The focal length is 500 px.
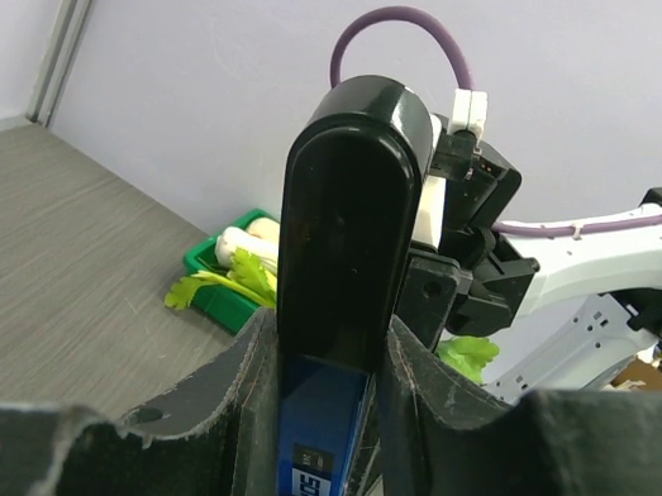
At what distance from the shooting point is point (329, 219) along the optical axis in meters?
0.10

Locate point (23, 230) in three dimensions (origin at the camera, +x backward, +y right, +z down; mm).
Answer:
(-599, -369, -20)

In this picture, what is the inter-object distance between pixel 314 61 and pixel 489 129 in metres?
0.28

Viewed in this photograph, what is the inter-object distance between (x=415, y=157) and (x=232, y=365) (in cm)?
5.5

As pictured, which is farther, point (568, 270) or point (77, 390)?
point (77, 390)

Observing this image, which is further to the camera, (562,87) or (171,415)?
(562,87)

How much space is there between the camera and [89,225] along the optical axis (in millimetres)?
674

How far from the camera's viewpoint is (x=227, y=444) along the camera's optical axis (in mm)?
65

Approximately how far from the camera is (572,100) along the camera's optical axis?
69.2cm

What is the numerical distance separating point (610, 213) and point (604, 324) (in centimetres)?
32.1

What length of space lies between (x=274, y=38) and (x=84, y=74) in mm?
319

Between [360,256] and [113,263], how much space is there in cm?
60.8

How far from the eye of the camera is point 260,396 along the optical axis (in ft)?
0.29

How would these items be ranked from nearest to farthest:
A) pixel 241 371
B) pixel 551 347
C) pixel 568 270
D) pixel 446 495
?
pixel 446 495
pixel 241 371
pixel 568 270
pixel 551 347

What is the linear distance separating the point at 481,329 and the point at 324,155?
271mm

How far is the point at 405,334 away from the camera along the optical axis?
0.12m

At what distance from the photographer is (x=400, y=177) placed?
0.318 feet

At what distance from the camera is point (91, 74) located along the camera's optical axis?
0.80 metres

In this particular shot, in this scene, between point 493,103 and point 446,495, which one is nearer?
point 446,495

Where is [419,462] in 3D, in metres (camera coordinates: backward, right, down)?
(-0.068, 0.012, 0.030)

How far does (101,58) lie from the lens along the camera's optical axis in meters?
0.79

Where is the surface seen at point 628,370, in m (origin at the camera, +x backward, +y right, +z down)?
(-0.722, 0.444, 0.182)

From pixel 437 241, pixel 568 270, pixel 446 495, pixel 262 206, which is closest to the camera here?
pixel 446 495
